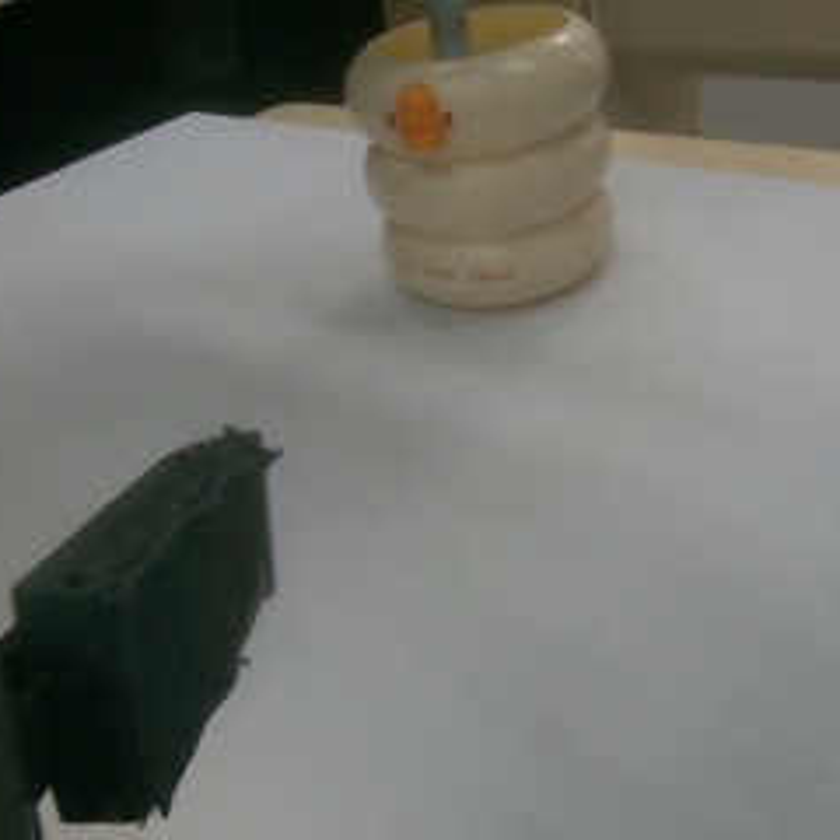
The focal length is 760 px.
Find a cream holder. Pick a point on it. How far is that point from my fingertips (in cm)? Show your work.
Where the fingertips would meet: pixel (552, 478), depth: about 11.2 cm
Cream holder: pixel (488, 159), depth: about 28.1 cm
Ahead = object depth - fingertip depth = 28.1 - 11.2 = 16.9 cm
Right of the fingertips: about -1.0 cm
Down from the fingertips: about -10.6 cm
Distance = sqrt(ahead^2 + right^2 + down^2) = sqrt(16.9^2 + (-1.0)^2 + (-10.6)^2) = 20.0 cm
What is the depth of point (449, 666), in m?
0.19
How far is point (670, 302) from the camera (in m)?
0.31
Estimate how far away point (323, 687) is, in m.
0.19
